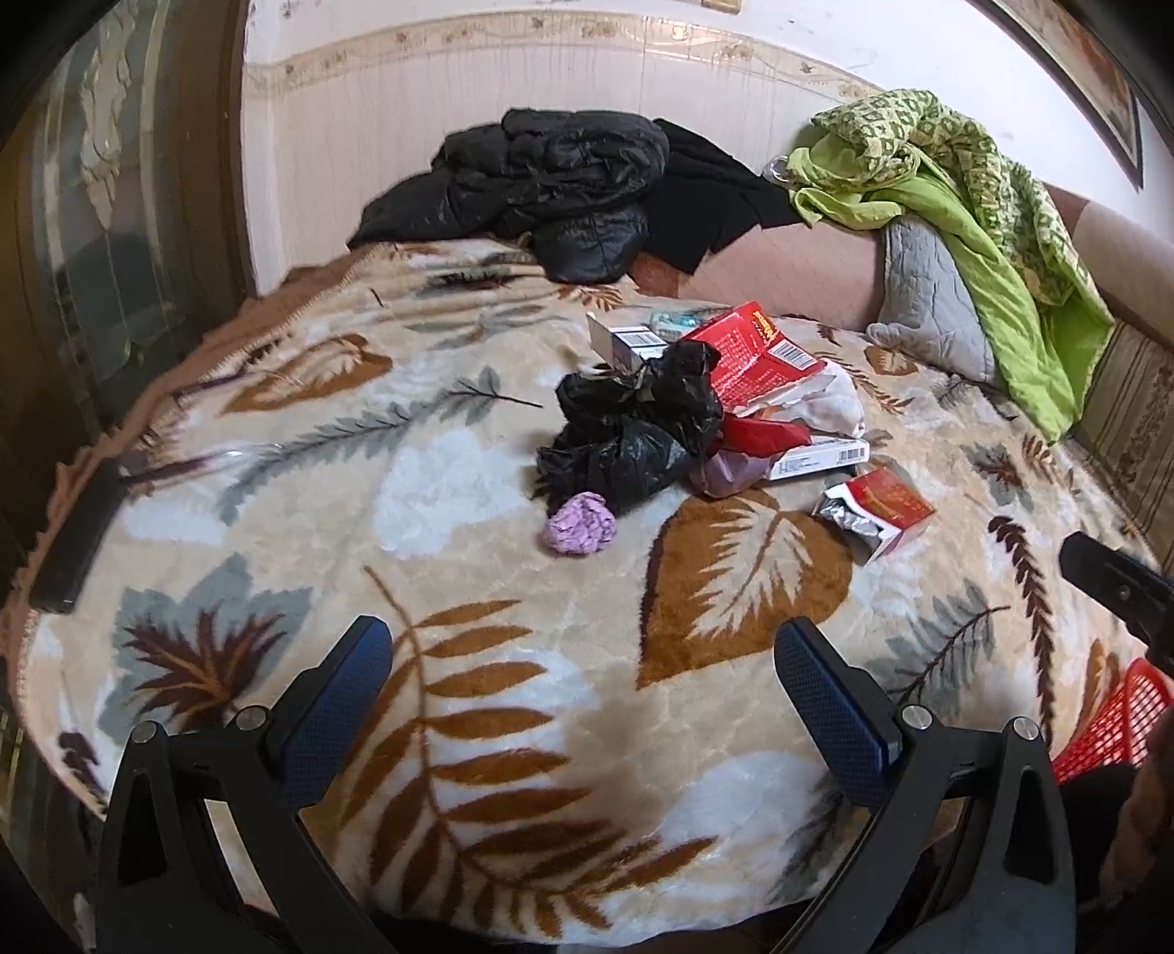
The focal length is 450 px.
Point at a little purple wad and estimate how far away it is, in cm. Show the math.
Position in the image: (579, 523)
Edges: (557, 553), (605, 504)
Size in pixels = sqrt((605 - 557)^2 + (553 - 504)^2) = 69 px
Physical size: about 3.3 cm
Distance = focal length * physical size / size in pixels = 450 * 3.3 / 69 = 21.5 cm
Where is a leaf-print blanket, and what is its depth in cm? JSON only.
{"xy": [513, 734], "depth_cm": 15.0}
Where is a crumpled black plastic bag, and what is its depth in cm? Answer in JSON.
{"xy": [630, 434], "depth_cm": 22.3}
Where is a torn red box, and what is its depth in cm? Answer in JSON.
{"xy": [756, 352], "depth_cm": 25.6}
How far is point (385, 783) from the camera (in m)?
0.13
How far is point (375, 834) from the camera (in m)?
0.11
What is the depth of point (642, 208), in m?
0.61
